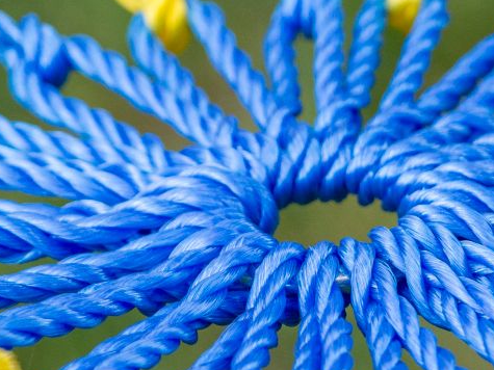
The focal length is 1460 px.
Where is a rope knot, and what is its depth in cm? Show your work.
Pixel: (43, 51)
Opposite edges: (23, 17), (61, 84)
Size in the image = √((61 − 23)² + (84 − 17)²) = 77 px
True size ≈ 1.7 cm
Distance from the camera = focal length × true size ÷ size in the image = 1460 × 1.7 ÷ 77 = 32.2 cm
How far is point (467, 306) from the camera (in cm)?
28.8
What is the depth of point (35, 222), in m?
0.291
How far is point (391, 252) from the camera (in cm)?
29.3
